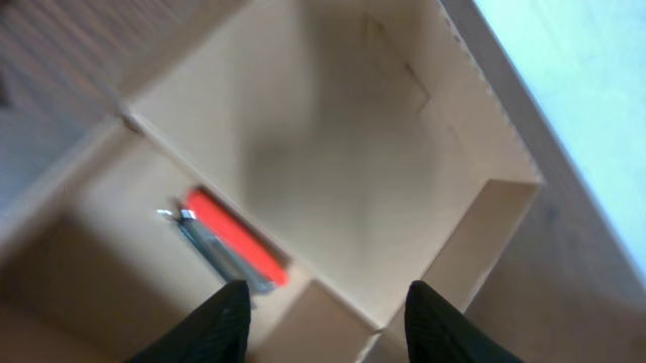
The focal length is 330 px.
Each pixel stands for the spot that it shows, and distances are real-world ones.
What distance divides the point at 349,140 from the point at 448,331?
13.3cm

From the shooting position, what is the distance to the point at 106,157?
0.726ft

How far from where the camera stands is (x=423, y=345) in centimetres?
7.8

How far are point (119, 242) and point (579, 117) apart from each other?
21.62 inches

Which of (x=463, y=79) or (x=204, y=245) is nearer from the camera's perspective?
(x=463, y=79)

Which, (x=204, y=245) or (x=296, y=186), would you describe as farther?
(x=204, y=245)

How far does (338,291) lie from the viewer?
195 millimetres

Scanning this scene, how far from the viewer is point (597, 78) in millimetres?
439

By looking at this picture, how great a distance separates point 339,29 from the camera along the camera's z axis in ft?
0.58

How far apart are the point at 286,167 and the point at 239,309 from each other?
94 mm

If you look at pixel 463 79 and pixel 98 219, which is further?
pixel 98 219

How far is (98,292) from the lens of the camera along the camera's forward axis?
226 mm

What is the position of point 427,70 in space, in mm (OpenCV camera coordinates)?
(59, -65, 190)

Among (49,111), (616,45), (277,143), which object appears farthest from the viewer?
(616,45)

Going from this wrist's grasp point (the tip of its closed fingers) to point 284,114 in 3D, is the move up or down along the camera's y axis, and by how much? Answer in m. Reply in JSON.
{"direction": "up", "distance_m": 0.068}

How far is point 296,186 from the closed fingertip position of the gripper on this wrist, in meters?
0.09

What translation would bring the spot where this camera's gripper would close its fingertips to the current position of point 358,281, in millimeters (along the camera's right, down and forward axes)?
(21, 27, 104)

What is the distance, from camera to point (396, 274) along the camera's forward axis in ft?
0.69

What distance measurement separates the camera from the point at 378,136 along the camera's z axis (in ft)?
0.64

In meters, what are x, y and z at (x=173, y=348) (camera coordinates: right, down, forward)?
(-0.027, 0.030, 0.058)

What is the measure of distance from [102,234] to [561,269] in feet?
1.83

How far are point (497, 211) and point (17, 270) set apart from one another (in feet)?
1.02

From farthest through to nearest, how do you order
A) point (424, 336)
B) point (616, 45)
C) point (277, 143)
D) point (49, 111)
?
1. point (616, 45)
2. point (49, 111)
3. point (277, 143)
4. point (424, 336)

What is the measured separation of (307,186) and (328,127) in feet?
0.11

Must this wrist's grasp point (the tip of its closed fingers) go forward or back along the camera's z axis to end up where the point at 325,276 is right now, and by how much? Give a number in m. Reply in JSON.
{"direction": "forward", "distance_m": 0.094}

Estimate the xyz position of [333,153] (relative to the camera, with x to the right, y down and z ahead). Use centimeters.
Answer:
(0.4, -1.5, 18.2)

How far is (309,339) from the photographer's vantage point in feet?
0.81
